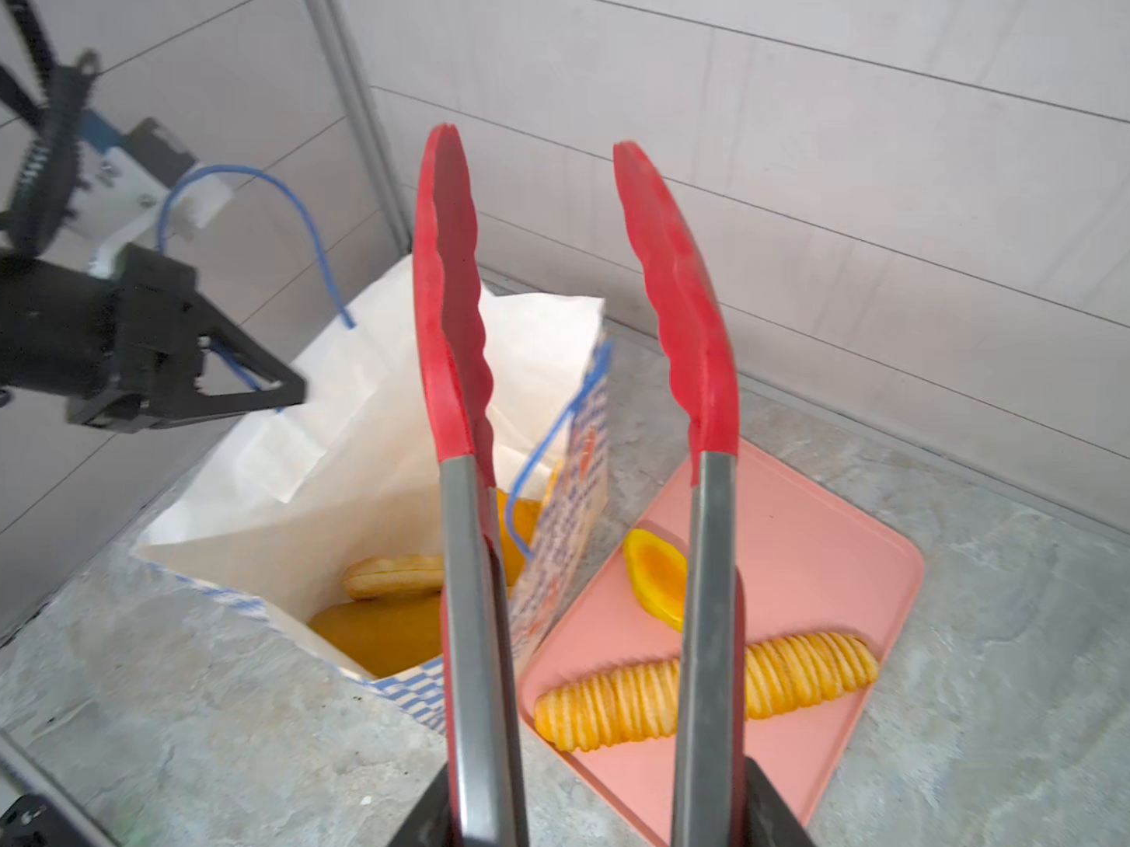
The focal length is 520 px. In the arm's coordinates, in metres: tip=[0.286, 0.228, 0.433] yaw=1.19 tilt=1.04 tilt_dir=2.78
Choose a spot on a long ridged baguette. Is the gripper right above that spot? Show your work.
Long ridged baguette: pixel (793, 676)
Going straight down, the gripper lands at: (616, 837)
Error right in the image ≈ 0.162 m
Error up in the image ≈ 0.115 m
Image right, in the arm's axes = (cos(yaw), sin(yaw)) = (cos(1.19), sin(1.19)) = (0.372, 0.928)
Image up, in the arm's axes = (-sin(yaw), cos(yaw)) = (-0.928, 0.372)
Move = error right × image right + error up × image up = 0.162 × (0.372, 0.928) + 0.115 × (-0.928, 0.372) = (-0.046, 0.193) m
New position = tip + move = (0.286, 0.228) + (-0.046, 0.193) = (0.240, 0.421) m
Distance to move = √((-0.046)² + 0.193²) = 0.198 m
Lined up (within 0.02 m)? 0.198 ≥ 0.02, so no
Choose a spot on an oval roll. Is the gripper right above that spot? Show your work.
Oval roll: pixel (656, 573)
Going straight down, the gripper lands at: (616, 837)
Error right in the image ≈ 0.041 m
Error up in the image ≈ 0.203 m
Image right, in the arm's axes = (cos(yaw), sin(yaw)) = (cos(1.19), sin(1.19)) = (0.372, 0.928)
Image up, in the arm's axes = (-sin(yaw), cos(yaw)) = (-0.928, 0.372)
Move = error right × image right + error up × image up = 0.041 × (0.372, 0.928) + 0.203 × (-0.928, 0.372) = (-0.173, 0.114) m
New position = tip + move = (0.286, 0.228) + (-0.173, 0.114) = (0.113, 0.342) m
Distance to move = √((-0.173)² + 0.114²) = 0.207 m
Lined up (within 0.02 m)? 0.207 ≥ 0.02, so no
